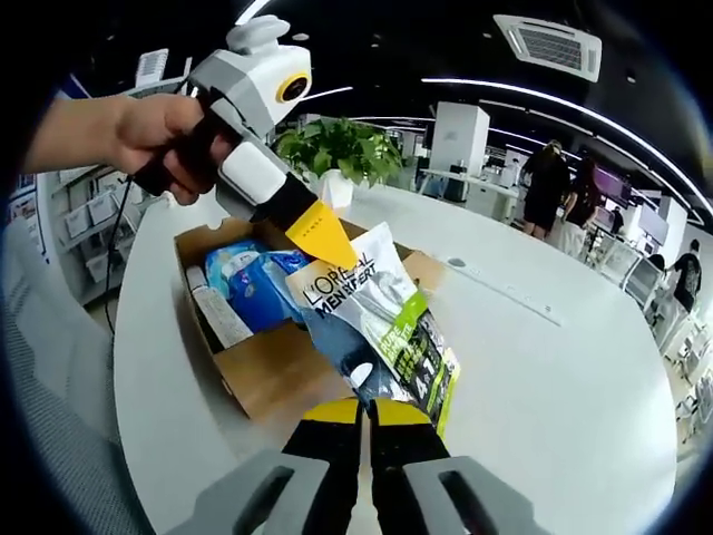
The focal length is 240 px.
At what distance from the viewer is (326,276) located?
13.0 cm

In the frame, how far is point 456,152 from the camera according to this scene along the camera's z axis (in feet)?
14.698

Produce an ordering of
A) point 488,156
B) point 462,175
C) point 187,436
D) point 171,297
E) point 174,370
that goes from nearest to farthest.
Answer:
point 187,436 → point 174,370 → point 171,297 → point 462,175 → point 488,156

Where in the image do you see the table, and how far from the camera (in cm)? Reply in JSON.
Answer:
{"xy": [557, 379], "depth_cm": 21.1}

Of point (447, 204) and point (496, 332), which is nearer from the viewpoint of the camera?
point (496, 332)

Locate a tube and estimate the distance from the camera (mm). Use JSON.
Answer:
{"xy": [218, 318], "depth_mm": 178}

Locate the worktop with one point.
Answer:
[557,401]

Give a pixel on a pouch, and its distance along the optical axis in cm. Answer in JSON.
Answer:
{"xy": [379, 318], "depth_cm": 13.7}

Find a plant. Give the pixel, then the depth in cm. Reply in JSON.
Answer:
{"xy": [333, 151], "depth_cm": 58.1}

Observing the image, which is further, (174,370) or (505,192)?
(505,192)

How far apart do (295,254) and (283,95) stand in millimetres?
181

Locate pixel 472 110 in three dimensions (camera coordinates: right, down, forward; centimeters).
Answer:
(244.5, -397.5, 380.1)

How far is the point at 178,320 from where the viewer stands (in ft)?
0.811

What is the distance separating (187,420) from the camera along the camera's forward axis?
0.473 ft

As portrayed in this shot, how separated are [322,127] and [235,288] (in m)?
0.510

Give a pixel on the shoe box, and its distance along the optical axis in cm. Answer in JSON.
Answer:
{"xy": [267, 373], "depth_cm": 15.1}

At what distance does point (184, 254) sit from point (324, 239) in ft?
1.055

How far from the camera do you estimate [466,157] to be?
4420 mm

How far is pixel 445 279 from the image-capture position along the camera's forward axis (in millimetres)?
396

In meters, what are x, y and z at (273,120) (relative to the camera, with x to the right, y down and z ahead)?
(-0.068, -0.123, 0.133)

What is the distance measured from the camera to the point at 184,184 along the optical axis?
11.5 cm

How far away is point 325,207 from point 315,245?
0.021m

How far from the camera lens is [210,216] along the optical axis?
61.9 cm
